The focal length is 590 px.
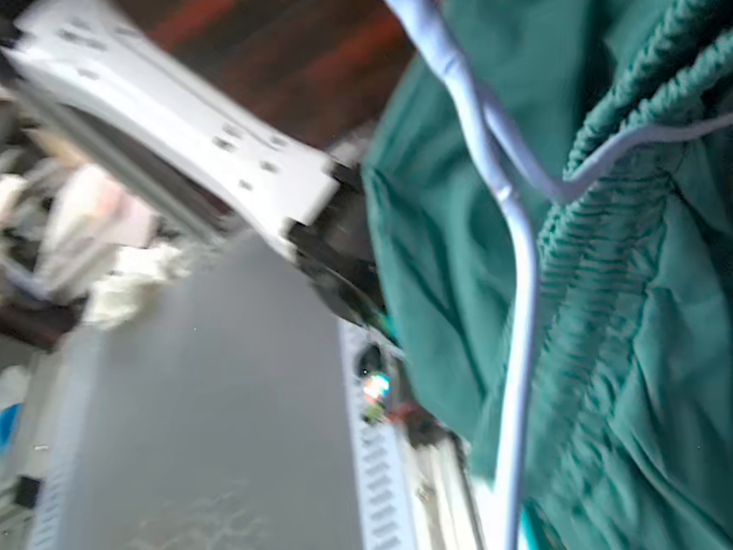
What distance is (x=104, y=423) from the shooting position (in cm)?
70.2

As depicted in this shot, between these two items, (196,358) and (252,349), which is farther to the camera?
(196,358)

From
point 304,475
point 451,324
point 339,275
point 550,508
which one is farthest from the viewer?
point 304,475

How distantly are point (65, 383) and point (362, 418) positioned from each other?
1.649 feet

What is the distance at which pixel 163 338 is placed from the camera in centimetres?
72.8

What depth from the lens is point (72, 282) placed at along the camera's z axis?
0.896 m

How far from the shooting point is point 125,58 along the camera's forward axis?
1.229 ft

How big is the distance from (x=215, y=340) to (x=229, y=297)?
0.172 feet

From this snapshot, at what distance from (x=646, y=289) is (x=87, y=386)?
2.367 feet

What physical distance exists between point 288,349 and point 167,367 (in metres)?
0.175

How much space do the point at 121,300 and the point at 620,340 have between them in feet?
2.323

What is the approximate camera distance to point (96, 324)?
2.636 feet

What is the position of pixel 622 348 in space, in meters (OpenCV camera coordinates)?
(0.089, 0.024, 0.190)

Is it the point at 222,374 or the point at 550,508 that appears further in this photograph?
the point at 222,374

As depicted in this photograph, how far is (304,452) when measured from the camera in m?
0.506

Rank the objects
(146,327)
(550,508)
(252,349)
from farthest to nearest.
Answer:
(146,327) → (252,349) → (550,508)

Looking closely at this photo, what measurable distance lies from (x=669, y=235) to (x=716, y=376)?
4.8cm

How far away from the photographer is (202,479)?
1.834 ft

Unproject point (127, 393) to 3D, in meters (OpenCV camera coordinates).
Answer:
(-0.253, 0.123, 0.711)

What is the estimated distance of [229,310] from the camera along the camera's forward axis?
685mm

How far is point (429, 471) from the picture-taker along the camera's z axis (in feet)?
1.381

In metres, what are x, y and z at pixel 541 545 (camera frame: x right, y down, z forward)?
(0.078, 0.111, 0.245)
